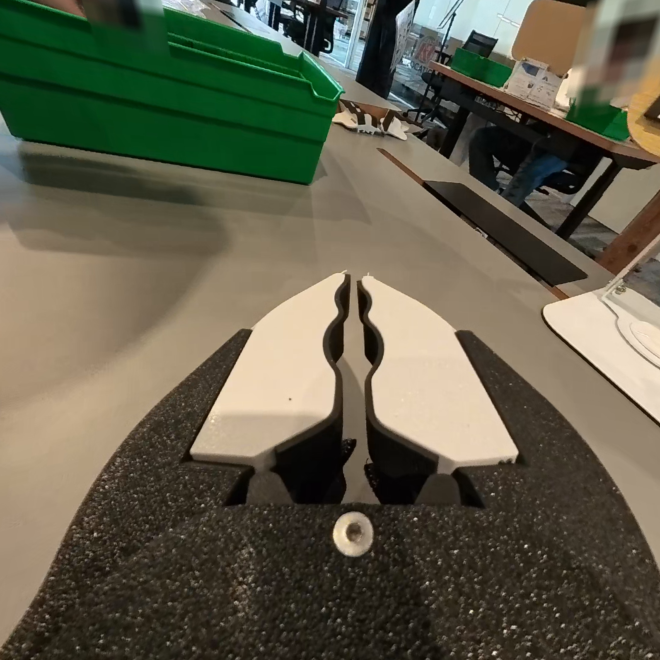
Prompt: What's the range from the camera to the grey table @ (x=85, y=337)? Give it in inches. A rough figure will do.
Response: 7

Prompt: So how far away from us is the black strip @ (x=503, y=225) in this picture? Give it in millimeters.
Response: 459

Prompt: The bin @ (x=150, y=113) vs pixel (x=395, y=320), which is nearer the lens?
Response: pixel (x=395, y=320)

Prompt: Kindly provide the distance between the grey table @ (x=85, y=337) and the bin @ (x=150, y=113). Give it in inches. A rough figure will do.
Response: 9

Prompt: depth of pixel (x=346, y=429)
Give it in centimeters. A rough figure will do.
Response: 19

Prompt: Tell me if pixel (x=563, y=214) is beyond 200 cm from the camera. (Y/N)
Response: Y

